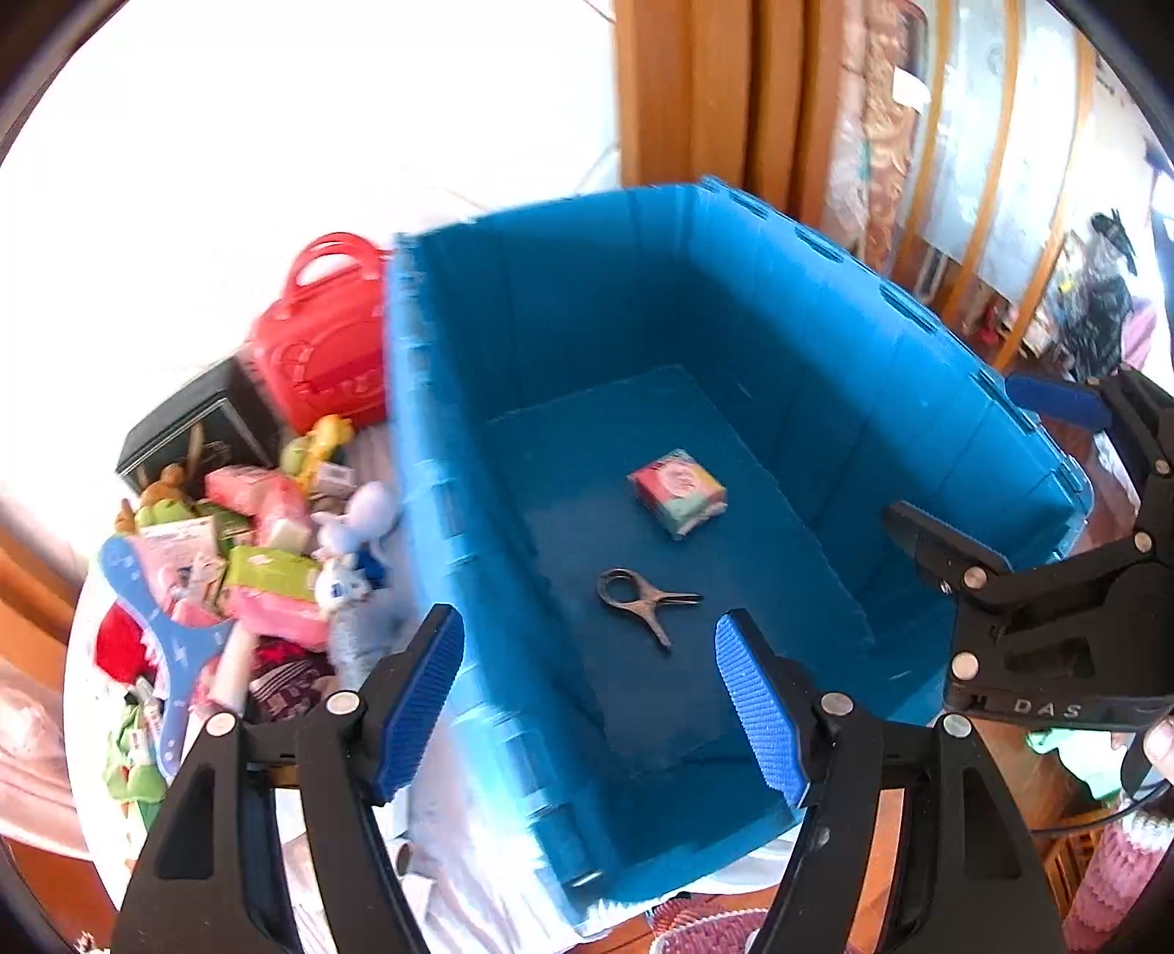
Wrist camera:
pixel of the metal clip	(643, 599)
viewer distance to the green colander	no green colander in view
width of the small printed packet seen at (679, 494) in scene	8 centimetres
